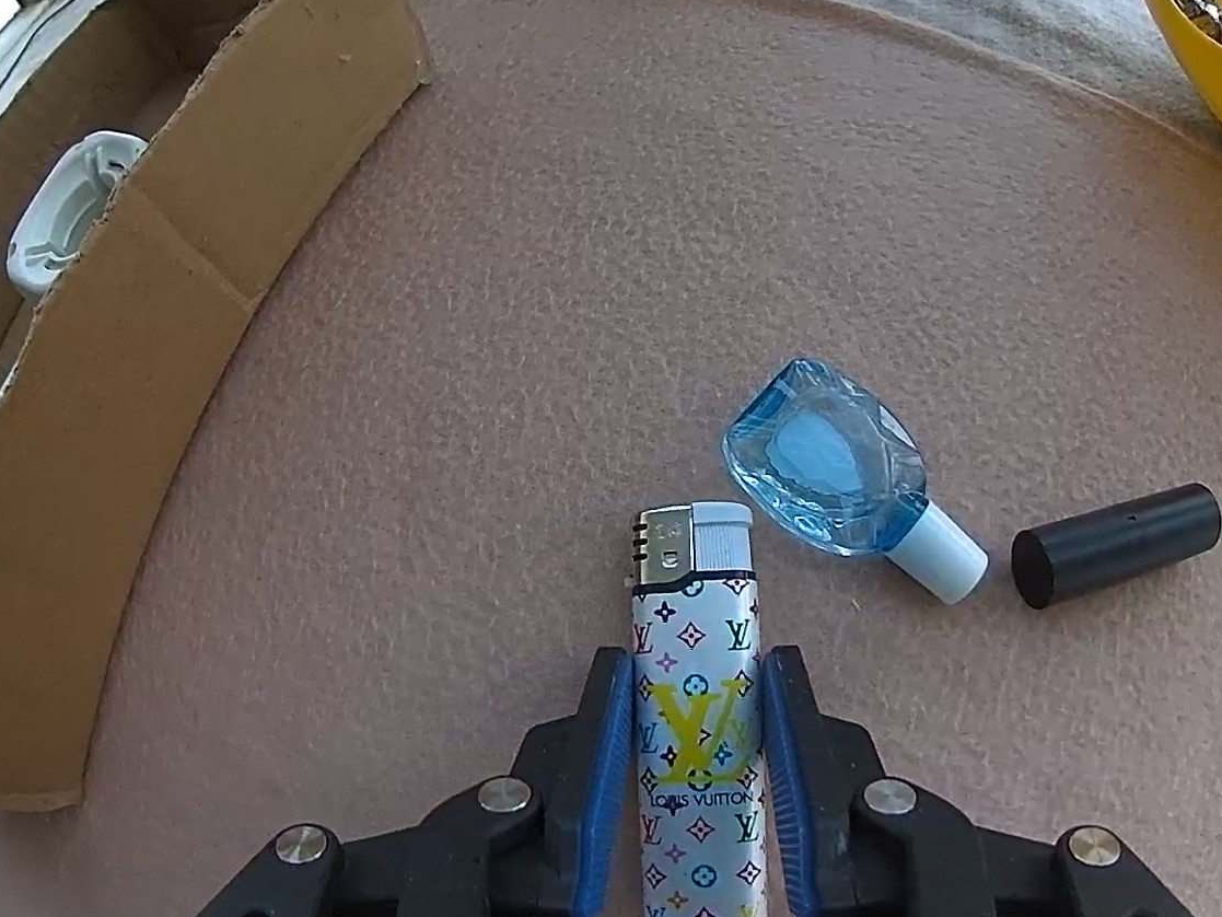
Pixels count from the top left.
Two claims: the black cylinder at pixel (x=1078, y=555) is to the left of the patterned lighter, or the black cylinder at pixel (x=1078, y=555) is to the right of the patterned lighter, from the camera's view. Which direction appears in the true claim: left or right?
right
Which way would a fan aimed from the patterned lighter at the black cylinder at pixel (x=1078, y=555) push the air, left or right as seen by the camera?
right
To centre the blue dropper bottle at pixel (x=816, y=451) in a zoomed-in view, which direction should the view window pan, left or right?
right
